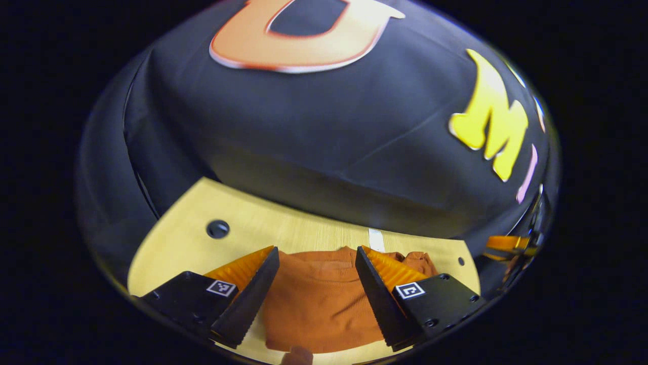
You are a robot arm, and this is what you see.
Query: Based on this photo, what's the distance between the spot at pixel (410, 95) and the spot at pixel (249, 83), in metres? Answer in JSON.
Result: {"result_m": 0.246}
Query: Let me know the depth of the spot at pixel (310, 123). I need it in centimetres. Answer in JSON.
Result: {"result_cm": 23.2}
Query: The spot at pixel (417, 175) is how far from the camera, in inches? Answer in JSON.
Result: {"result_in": 10.7}
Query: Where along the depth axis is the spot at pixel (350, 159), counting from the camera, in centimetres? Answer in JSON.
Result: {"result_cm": 27.2}
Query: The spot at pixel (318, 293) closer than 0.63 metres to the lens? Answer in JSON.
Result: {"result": true}
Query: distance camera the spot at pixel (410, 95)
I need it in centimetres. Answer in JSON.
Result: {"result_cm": 17.4}
